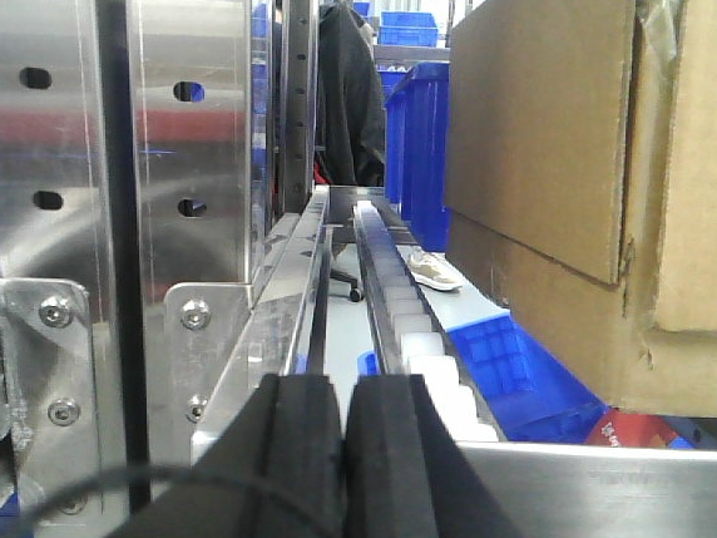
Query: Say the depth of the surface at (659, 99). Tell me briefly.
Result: Approximately 21.8 centimeters.
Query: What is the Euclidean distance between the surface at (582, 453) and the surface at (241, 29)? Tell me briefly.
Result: Looks like 19.0 centimeters.
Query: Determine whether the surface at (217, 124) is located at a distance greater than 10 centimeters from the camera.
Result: yes
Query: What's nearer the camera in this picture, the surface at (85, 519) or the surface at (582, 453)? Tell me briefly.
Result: The surface at (582, 453) is closer to the camera.
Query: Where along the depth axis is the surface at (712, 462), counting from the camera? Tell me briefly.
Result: It's roughly 17.8 centimeters from the lens.
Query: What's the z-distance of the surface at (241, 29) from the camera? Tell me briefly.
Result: Approximately 23.9 centimeters.
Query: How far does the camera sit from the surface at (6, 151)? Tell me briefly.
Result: That's 24.2 centimeters.
